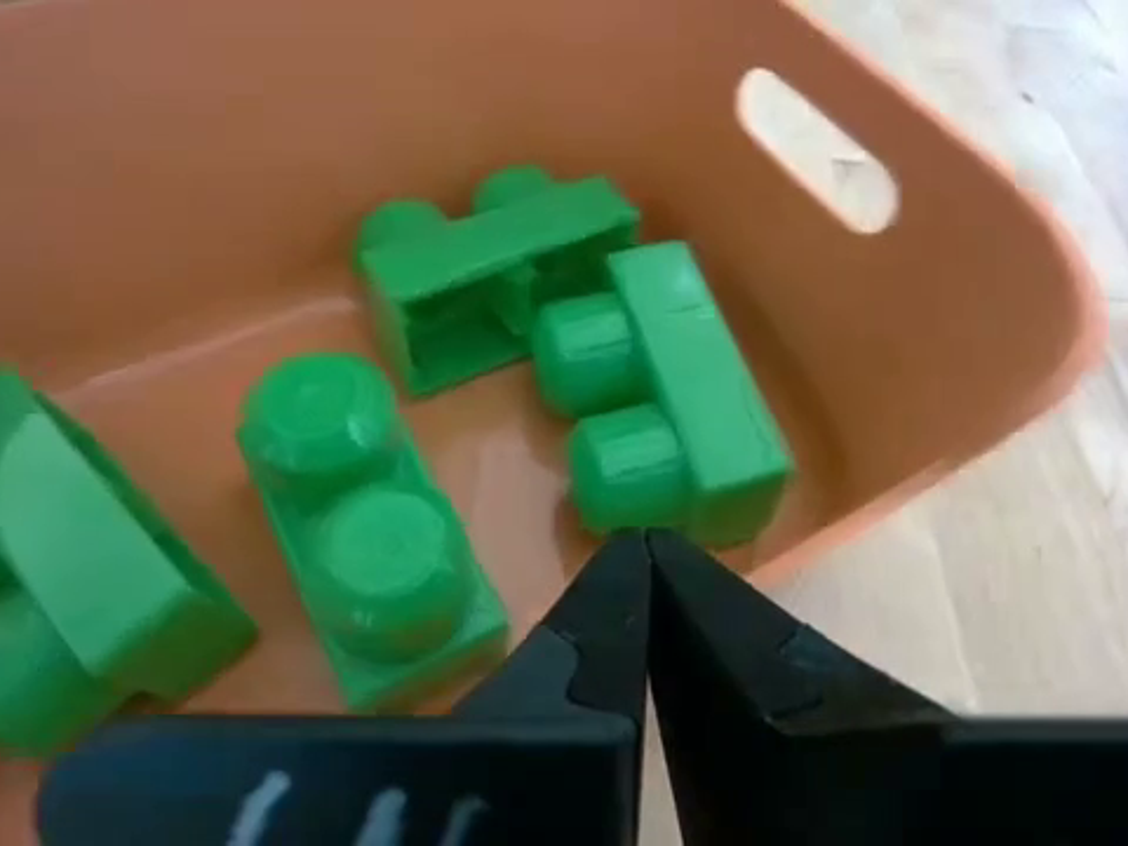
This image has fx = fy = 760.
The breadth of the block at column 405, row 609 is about 2.9 centimeters.
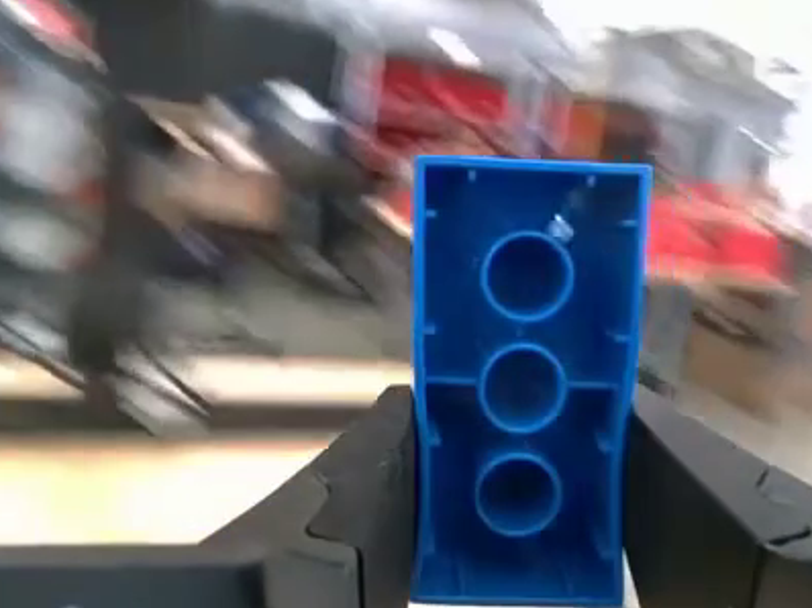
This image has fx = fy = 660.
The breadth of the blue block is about 3.0 centimeters.
